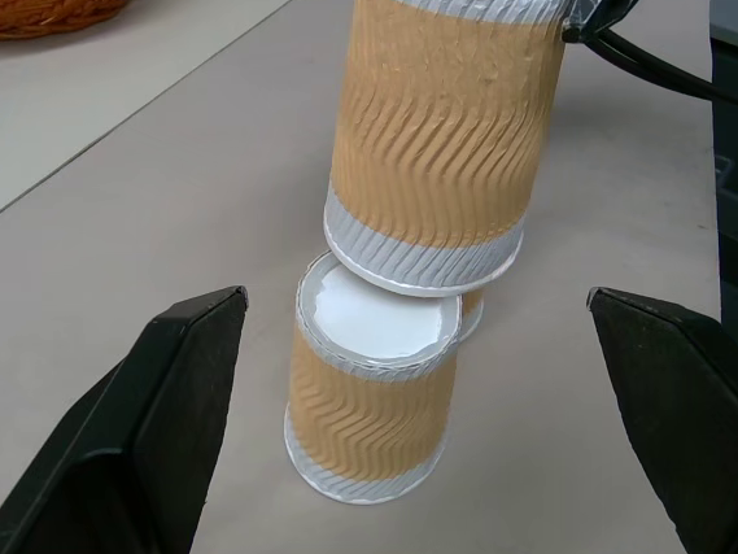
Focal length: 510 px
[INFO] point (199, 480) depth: 77 mm
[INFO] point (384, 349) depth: 148 mm
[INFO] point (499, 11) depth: 104 mm
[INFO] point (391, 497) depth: 192 mm
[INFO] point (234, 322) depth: 97 mm
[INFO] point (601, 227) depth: 297 mm
